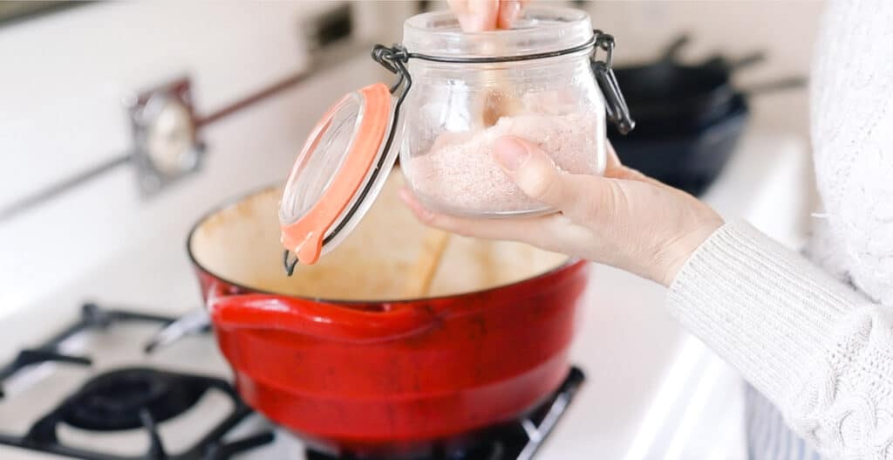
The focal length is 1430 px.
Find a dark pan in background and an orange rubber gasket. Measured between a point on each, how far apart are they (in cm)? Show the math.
Dark pan in background: pixel (686, 115), depth ≈ 124.0 cm
Orange rubber gasket: pixel (345, 175), depth ≈ 71.2 cm
Difference in the image plane ≈ 26.8 cm
Depth difference = 124.0 - 71.2 = 52.8 cm
Straight-line distance = √(difference in the image plane² + depth difference²) = √(26.8² + 52.8²) = 59.2 cm
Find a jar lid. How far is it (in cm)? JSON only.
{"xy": [337, 173], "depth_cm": 71.6}
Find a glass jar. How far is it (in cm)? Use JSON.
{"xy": [456, 124], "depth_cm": 77.6}
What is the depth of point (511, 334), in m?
0.82
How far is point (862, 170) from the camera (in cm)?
75.5
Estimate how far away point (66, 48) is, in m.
1.04
